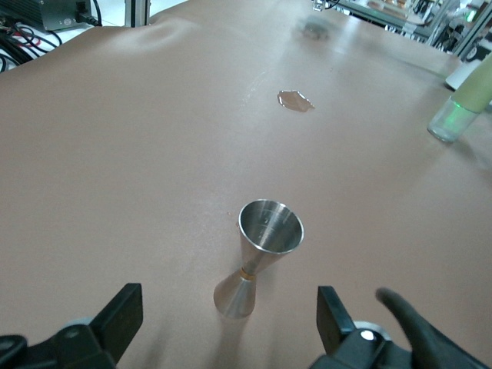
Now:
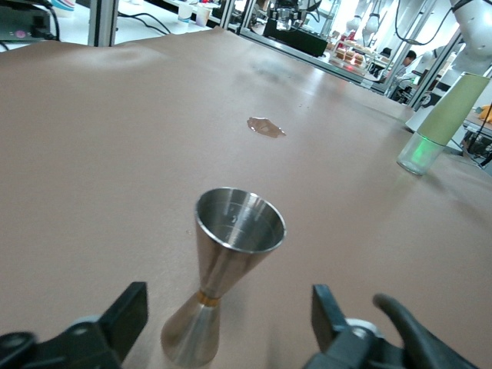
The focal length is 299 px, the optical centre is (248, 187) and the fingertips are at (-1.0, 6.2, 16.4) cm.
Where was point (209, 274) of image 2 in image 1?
[247, 258]
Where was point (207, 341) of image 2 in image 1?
[247, 302]
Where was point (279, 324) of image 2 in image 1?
[302, 289]
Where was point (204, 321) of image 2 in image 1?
[245, 289]
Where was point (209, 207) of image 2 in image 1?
[248, 213]
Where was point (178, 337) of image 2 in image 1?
[226, 297]
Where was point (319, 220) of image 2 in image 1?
[341, 197]
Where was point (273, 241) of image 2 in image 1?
[294, 243]
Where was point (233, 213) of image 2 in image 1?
[265, 216]
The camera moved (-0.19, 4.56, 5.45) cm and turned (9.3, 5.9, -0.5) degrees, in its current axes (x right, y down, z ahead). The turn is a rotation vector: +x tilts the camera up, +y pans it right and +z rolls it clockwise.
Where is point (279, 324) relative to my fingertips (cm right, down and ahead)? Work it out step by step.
In image 1: (302, 289)
Lens distortion: small
Corrected for the turn = (302, 289) rotated by (-9.3, -5.9, 0.5) degrees = (272, 345)
Shift in y = 345 - 324 = 21 px
Pixels from centre = 345 - 187 = 158 px
Depth = (focal length * move down - pixels from centre * move ahead) / shift = (299 * 4.56 - 158 * 5.45) / 21 = (1363.44 - 861.1) / 21 = 502.34 / 21 = 23.9 cm
Right of the camera = (x - centre x) * depth / focal length = (279 - 248) * 23.9 / 299 = 2.5 cm
Down from the camera = (y - centre y) * depth / focal length = (324 - 187) * 23.9 / 299 = 11.0 cm
From the fingertips = (right, down, depth) - fingertips = (2.5, 11.0, 23.9) - (-1.0, 6.2, 16.4) = (3.5, 4.8, 7.5) cm
Between the fingers? no
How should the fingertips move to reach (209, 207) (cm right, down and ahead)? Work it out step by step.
In image 1: (248, 213)
Lens distortion: small
Corrected for the turn = (248, 213) rotated by (-9.3, -5.9, 0.5) degrees = (216, 263)
Shift in y = 263 - 207 = 56 px
Pixels from centre = 263 - 187 = 76 px
Depth = (focal length * move down - pixels from centre * move ahead) / shift = (299 * 4.56 - 76 * 5.45) / 56 = (1363.44 - 414.2) / 56 = 949.24 / 56 = 17.0 cm
Right of the camera = (x - centre x) * depth / focal length = (209 - 248) * 17.0 / 299 = -2.2 cm
Down from the camera = (y - centre y) * depth / focal length = (207 - 187) * 17.0 / 299 = 1.1 cm
From the fingertips = (right, down, depth) - fingertips = (-2.2, 1.1, 17.0) - (-1.0, 6.2, 16.4) = (-1.2, -5.1, 0.6) cm
Between the fingers? no
